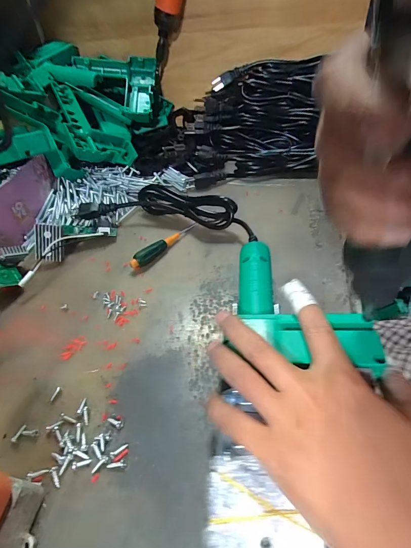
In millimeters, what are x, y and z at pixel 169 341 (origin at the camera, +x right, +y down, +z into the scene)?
(-35, 65, 294)

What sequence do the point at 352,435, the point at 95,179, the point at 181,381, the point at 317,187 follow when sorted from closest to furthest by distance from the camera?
the point at 352,435
the point at 181,381
the point at 317,187
the point at 95,179

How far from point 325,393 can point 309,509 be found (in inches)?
2.21

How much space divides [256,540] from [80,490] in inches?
4.97

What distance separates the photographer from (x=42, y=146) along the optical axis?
40.1 centimetres

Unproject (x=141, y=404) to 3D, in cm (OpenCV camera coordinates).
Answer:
(-5.4, 11.0, 25.4)

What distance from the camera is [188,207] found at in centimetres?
40.8

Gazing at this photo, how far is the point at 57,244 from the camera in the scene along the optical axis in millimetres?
380

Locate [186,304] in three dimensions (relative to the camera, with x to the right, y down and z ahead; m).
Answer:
(-0.021, 0.032, 0.323)

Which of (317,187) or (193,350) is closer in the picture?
(193,350)

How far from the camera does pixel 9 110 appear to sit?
42.3cm

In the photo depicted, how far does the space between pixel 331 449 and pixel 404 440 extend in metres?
0.036

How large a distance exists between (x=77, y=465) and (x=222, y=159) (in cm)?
45.6

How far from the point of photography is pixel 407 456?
0.147 m

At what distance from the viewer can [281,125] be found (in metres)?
0.536

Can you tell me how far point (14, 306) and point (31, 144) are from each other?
0.206 m

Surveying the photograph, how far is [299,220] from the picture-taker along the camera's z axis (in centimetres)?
40.5

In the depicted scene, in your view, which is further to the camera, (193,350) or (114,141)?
(114,141)

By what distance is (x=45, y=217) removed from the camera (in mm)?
451

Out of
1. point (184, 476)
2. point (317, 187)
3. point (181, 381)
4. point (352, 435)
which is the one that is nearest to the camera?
point (352, 435)

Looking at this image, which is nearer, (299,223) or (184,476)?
(184,476)

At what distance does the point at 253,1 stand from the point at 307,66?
0.435 feet

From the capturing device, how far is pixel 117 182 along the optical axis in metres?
0.500
